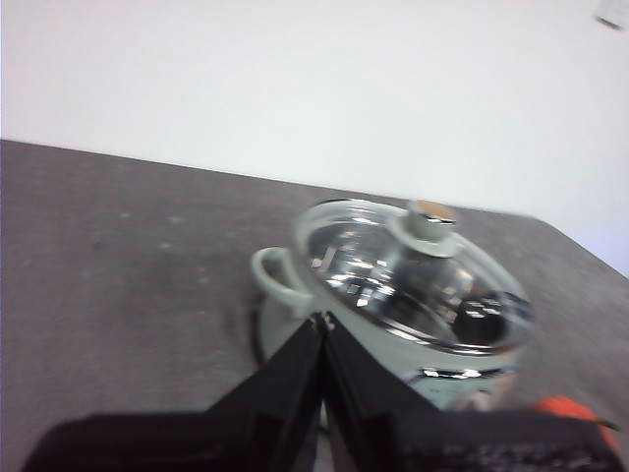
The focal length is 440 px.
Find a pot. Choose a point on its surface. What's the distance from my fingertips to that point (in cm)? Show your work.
Where the fingertips would meet: pixel (321, 326), depth ≈ 13.3 cm
Pot: pixel (455, 346), depth ≈ 32.9 cm
Forward = object depth - fingertip depth = 32.9 - 13.3 = 19.6 cm
Right of the fingertips ≈ 9.9 cm
Down from the fingertips ≈ 5.4 cm
Straight-line distance = √(forward² + right² + down²) = √(19.6² + 9.9² + 5.4²) = 22.6 cm
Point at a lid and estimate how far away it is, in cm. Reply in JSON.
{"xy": [394, 263], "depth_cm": 44.4}
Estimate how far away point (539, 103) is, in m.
1.01
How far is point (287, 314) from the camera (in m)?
0.39
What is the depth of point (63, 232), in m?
0.54
